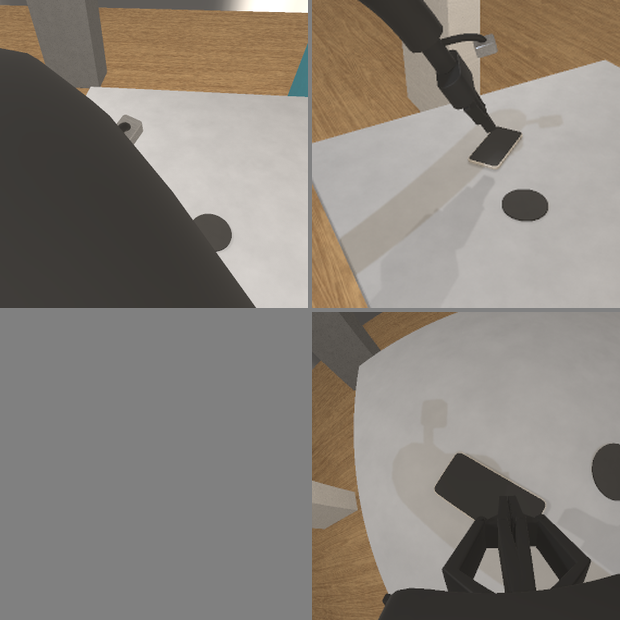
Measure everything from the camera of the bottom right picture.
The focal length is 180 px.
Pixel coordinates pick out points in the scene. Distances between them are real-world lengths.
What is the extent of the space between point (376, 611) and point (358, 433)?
160.3 cm

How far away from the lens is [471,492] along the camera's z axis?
0.811ft

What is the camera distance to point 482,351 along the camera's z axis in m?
0.330

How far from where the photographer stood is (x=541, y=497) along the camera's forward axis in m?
0.221

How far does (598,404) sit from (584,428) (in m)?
0.062

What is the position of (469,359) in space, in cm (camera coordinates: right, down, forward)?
(-0.1, -21.5, 33.2)

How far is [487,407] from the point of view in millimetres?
286

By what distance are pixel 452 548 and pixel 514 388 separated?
0.881ft

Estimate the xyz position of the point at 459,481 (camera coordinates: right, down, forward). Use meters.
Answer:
(-0.009, 0.021, 0.256)

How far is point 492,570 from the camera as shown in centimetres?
21.8

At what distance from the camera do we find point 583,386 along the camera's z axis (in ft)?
0.823

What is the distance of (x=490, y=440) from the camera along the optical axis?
269mm

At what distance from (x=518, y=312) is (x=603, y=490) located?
47.1 centimetres

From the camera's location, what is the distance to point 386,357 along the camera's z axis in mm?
426

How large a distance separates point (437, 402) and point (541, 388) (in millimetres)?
182

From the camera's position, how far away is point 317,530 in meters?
1.533

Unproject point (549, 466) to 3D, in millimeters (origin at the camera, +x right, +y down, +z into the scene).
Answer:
(114, 0, 234)
